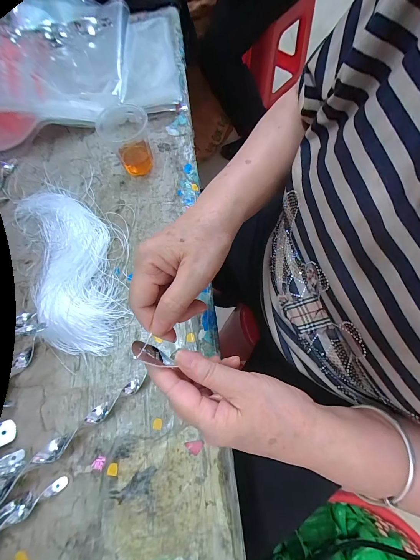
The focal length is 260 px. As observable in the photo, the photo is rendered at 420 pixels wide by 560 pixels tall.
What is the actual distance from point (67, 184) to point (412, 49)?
0.419 m

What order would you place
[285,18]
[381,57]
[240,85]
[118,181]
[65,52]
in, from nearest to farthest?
[381,57] → [118,181] → [65,52] → [285,18] → [240,85]

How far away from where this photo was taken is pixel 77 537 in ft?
0.838

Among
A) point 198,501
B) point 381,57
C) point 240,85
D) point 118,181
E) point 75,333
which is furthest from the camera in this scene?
point 240,85

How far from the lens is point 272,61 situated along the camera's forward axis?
958mm

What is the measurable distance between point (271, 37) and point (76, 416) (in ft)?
3.811

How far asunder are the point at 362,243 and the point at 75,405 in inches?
13.19

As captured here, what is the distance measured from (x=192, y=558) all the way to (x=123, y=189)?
0.446m

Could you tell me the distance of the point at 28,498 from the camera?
265mm

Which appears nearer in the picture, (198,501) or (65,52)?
(198,501)

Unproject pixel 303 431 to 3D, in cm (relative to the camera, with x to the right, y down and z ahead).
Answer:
(6.1, 9.9, 16.6)

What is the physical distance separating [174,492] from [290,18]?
4.182ft

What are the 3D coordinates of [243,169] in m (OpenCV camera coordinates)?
(0.031, -0.101, 0.233)

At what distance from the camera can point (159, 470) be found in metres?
0.271

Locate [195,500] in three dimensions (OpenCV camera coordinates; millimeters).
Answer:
(-14, 226, 262)

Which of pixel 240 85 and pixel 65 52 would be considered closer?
pixel 65 52

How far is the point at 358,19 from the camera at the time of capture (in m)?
0.184

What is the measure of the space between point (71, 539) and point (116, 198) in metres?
0.403

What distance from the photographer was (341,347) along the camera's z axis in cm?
24.0

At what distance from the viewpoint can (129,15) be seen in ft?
1.580

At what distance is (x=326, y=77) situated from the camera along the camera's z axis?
20.2cm

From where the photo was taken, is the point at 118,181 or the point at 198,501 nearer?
the point at 198,501

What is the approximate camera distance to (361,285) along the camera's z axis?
0.625ft
